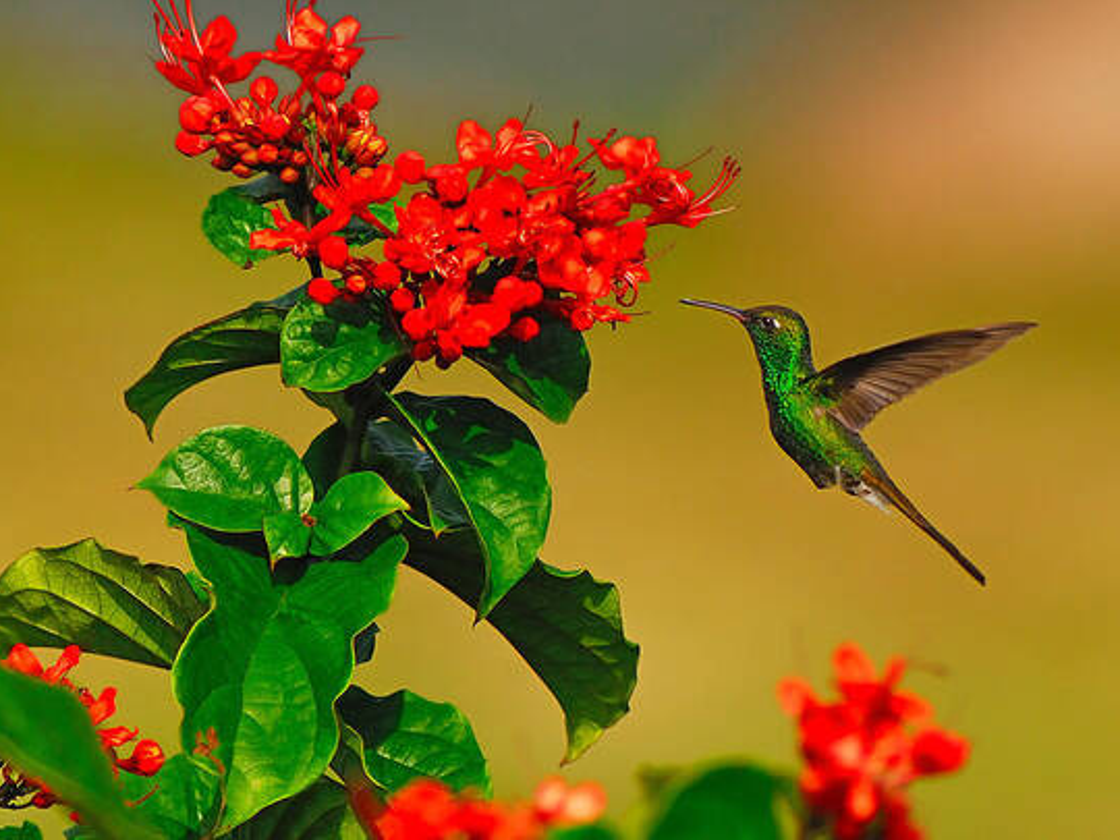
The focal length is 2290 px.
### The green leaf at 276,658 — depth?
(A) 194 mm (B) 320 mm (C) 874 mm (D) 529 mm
(D)

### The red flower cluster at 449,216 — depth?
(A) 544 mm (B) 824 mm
(A)

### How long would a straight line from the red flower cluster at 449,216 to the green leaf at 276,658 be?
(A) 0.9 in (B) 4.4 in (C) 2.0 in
(B)

